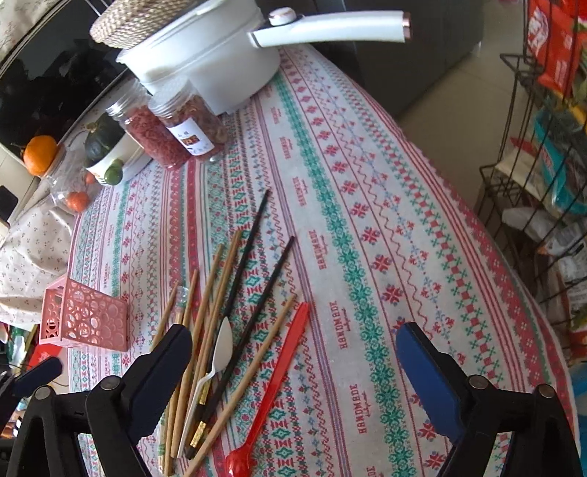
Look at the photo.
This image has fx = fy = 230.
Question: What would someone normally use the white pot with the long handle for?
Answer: It is normally used for cooking food.

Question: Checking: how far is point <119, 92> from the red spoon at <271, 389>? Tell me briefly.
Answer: Just about 39.3 cm.

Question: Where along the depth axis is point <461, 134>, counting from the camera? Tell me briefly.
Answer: About 58.5 cm.

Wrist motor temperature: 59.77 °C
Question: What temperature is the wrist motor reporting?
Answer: 59.77 °C

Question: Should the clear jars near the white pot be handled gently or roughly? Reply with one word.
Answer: Gently

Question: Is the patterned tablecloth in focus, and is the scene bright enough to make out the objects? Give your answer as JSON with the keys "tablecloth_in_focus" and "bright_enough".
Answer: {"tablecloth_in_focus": true, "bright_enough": true}

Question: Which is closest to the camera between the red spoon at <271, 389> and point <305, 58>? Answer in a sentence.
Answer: The red spoon at <271, 389> is nearer the lens.

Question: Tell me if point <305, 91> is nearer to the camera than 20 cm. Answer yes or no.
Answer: No

